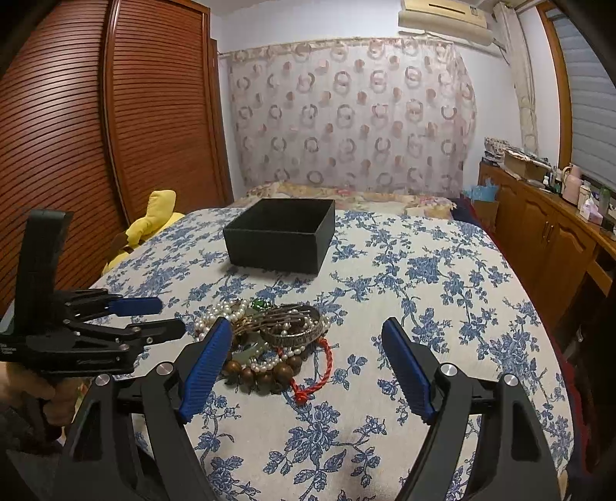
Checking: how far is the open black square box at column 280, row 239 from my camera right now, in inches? approximately 11.0 in
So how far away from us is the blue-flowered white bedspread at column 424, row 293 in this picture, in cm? approximately 25.0 cm
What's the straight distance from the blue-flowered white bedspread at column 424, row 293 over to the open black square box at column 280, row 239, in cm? approximately 18.1 cm
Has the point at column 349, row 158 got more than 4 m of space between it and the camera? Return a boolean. false
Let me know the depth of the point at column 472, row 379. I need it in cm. approximately 6.4 cm
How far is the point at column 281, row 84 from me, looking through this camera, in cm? approximately 174.8 cm
